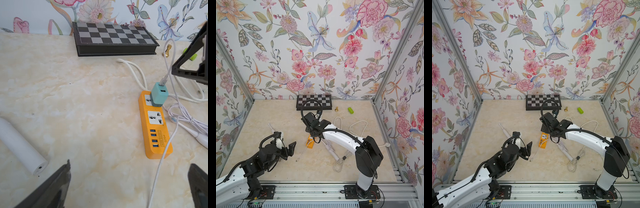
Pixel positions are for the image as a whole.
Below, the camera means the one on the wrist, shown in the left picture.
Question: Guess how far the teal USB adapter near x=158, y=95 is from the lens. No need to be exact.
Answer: 26cm

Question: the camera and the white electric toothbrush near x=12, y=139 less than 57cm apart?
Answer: yes

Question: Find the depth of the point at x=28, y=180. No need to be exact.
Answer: 23cm

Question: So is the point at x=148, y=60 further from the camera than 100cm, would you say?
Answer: no

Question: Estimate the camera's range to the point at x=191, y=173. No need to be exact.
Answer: 8cm

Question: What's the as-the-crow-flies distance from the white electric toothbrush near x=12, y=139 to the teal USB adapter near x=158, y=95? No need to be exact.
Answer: 29cm

